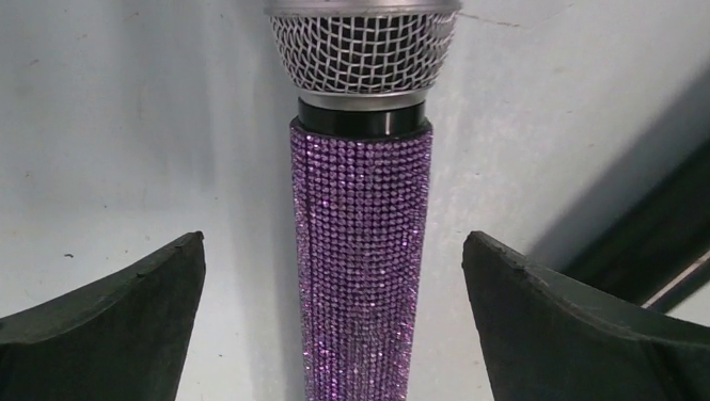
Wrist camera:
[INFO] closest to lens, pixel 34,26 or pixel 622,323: pixel 622,323
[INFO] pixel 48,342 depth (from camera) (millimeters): 67
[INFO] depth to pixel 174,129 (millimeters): 151
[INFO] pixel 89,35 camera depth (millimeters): 136
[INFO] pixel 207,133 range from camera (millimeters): 153
